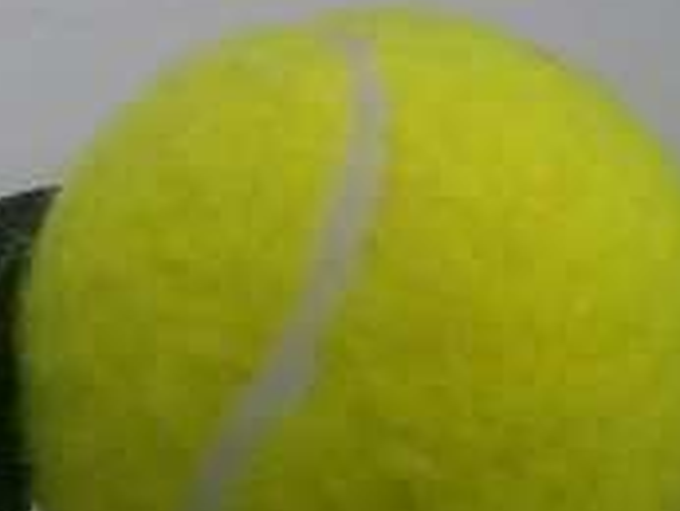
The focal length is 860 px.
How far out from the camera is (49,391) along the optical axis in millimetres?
59

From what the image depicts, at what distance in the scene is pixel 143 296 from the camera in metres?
0.052

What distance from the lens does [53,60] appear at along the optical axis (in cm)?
23.6

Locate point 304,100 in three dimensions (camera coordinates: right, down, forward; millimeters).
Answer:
(-2, -10, 54)

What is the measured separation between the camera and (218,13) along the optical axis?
26.1 cm

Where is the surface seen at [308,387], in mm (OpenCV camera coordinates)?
(-2, 8, 48)

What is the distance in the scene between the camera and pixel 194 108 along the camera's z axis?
2.25 inches

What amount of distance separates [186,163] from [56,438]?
0.022m

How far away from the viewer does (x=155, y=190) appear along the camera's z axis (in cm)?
5.5

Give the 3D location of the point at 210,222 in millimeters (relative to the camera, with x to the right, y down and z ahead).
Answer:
(-8, -2, 52)

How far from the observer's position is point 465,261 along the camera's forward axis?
0.160 ft

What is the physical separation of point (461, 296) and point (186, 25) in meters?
0.224

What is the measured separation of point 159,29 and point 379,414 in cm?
22.4

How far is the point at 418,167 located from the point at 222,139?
1.3 centimetres

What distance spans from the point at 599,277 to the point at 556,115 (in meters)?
0.011

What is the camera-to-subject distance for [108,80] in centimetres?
23.6

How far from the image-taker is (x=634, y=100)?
0.899 ft

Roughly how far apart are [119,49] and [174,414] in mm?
212
